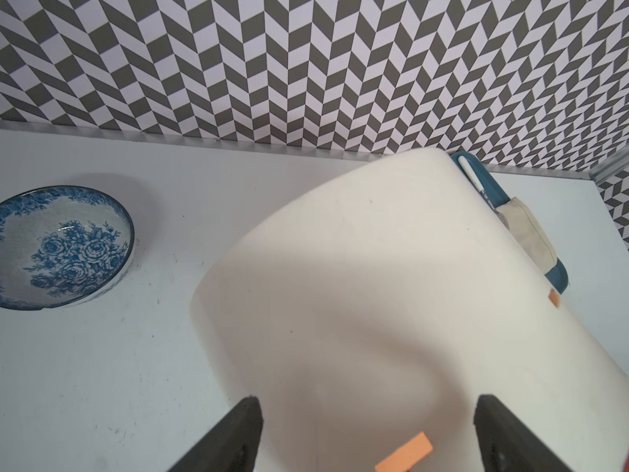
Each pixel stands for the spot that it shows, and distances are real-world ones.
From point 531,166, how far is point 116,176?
76.6cm

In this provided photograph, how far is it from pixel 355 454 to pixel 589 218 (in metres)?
0.758

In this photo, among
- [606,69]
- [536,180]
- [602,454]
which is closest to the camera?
[602,454]

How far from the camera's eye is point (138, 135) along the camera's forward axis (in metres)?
0.432

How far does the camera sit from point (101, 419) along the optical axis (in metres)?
0.279

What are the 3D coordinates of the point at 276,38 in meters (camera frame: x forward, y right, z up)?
(0.331, -0.040, 0.215)

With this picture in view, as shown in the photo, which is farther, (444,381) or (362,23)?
(362,23)

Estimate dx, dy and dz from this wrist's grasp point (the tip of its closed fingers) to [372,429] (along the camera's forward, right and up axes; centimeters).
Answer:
(0.3, 0.8, -1.3)

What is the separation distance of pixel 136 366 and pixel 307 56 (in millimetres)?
387

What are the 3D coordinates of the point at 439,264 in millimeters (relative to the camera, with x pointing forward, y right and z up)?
(118, 60, -13)

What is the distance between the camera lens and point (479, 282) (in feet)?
0.384

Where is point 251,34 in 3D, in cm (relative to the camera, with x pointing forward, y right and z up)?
(33.0, -6.8, 21.4)

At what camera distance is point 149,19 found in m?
0.321

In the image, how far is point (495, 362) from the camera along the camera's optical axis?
0.097 m

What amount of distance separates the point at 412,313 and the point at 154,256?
33.5 centimetres

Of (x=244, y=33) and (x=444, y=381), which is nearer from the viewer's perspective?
(x=444, y=381)

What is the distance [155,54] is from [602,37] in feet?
1.906

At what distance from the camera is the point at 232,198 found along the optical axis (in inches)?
15.71

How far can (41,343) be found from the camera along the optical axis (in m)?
0.304

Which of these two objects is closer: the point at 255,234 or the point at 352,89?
the point at 255,234

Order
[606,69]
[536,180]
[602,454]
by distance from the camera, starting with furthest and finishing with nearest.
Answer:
[536,180]
[606,69]
[602,454]

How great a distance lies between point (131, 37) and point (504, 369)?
17.47 inches

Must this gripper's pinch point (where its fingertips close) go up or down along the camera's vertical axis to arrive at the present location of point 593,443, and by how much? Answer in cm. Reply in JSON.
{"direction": "down", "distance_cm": 2.0}

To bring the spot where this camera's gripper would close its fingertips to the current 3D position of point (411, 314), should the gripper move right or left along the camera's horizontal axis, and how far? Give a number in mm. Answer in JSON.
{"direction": "right", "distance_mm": 27}

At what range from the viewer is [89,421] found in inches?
10.93

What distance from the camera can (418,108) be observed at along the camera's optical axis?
16.37 inches

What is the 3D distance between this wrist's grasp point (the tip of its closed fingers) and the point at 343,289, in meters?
0.040
